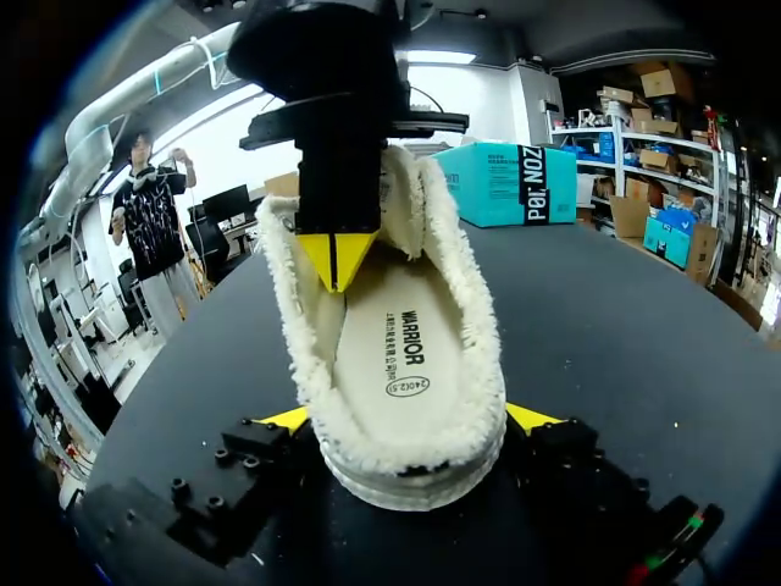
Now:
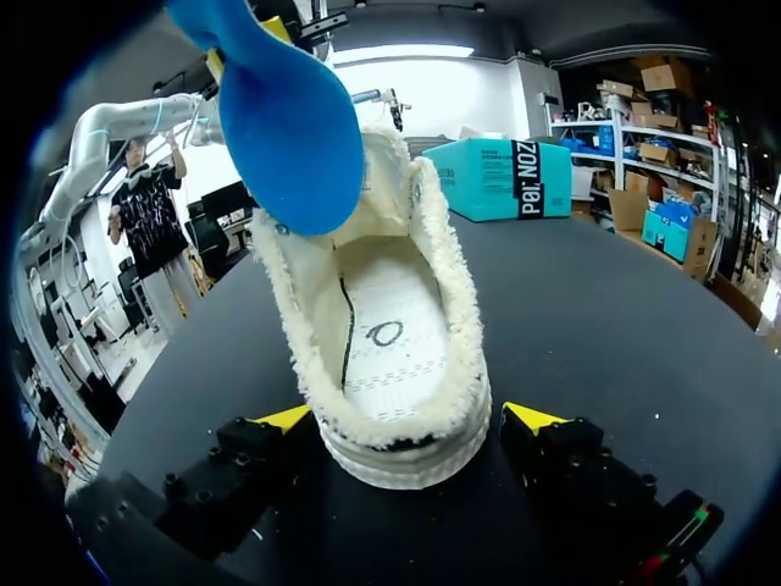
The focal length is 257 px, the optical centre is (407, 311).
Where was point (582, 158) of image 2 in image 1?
[583, 165]
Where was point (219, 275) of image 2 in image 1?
[218, 278]
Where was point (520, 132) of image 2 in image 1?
[521, 139]
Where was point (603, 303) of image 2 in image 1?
[613, 309]
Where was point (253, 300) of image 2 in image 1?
[252, 304]
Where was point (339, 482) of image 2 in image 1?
[341, 495]
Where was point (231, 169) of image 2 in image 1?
[233, 172]
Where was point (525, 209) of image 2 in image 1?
[531, 215]
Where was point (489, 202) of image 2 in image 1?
[495, 207]
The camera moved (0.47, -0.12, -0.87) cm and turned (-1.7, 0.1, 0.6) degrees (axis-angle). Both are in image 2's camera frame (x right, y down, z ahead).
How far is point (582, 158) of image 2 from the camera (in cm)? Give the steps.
In image 1: (583, 165)
Lens distortion: too large to triangulate
Estimated depth ≈ 216.1 cm
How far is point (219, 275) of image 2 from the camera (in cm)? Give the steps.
In image 1: (218, 278)
Lens distortion: too large to triangulate
Estimated depth ≈ 200.4 cm
